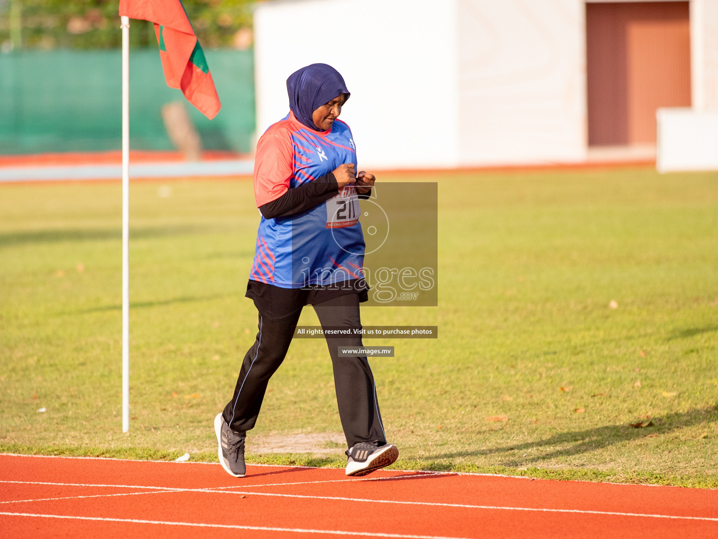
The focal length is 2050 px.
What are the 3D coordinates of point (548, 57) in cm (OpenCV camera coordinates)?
(691, -774, 7461)

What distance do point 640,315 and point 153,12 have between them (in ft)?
30.0

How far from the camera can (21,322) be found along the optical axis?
73.5 ft

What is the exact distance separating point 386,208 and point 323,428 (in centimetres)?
2991

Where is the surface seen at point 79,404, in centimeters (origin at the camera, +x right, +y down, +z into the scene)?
(-214, 103, 1567)

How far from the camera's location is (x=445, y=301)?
77.9 ft

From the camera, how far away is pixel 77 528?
32.1ft

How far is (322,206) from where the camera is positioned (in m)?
10.4

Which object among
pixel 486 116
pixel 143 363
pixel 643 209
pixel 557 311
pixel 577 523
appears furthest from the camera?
pixel 486 116

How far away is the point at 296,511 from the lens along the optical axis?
33.5ft

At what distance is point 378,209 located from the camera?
17.0 meters

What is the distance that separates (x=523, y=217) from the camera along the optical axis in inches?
1593

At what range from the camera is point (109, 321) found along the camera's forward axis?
22336mm

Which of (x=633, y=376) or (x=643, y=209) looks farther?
(x=643, y=209)

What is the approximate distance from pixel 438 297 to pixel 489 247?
27.5 feet

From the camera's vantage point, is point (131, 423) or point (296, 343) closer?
point (131, 423)

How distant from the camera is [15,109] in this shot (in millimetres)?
77848

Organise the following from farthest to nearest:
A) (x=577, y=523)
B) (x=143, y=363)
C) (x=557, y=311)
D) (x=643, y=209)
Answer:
(x=643, y=209)
(x=557, y=311)
(x=143, y=363)
(x=577, y=523)

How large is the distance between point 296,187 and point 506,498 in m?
1.94

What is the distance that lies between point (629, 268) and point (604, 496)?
17169 millimetres

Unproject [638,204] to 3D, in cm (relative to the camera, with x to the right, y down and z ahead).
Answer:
(588, -137, 4308)

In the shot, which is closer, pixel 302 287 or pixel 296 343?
pixel 302 287

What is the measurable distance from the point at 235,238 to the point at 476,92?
38871mm
